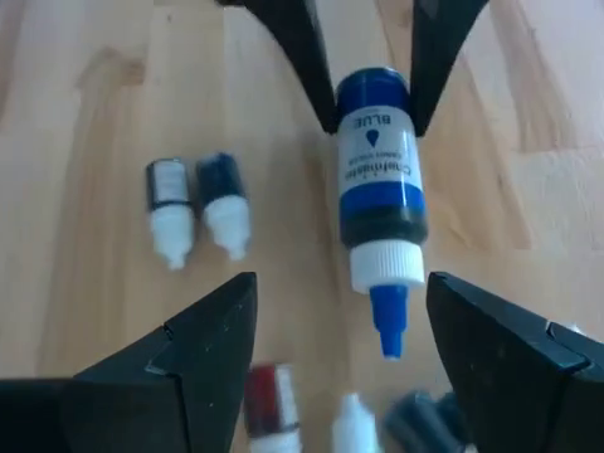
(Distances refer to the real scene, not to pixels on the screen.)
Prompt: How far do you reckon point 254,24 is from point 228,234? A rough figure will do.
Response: ~0.14 metres

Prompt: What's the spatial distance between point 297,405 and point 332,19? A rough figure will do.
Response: ~0.21 metres

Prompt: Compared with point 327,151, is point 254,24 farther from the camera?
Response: yes

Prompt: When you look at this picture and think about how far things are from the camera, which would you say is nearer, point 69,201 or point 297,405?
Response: point 297,405

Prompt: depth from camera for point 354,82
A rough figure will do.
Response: ~0.16 metres

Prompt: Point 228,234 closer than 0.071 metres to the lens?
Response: no

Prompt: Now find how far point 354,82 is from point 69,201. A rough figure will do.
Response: ~0.14 metres

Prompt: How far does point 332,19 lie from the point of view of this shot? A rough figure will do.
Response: ~0.24 metres

